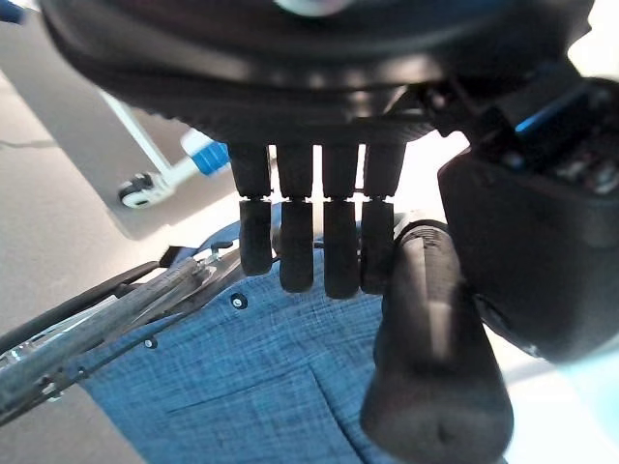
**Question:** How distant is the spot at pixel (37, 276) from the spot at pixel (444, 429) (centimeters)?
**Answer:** 87.1 centimeters

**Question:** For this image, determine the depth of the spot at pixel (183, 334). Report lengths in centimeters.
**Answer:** 28.9 centimeters

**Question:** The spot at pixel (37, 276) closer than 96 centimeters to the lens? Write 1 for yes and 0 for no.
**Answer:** 1

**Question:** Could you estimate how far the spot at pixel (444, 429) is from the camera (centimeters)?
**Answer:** 6.9 centimeters

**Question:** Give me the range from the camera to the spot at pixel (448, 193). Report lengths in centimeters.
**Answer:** 7.2 centimeters

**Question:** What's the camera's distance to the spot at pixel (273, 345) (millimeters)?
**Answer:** 289 millimeters

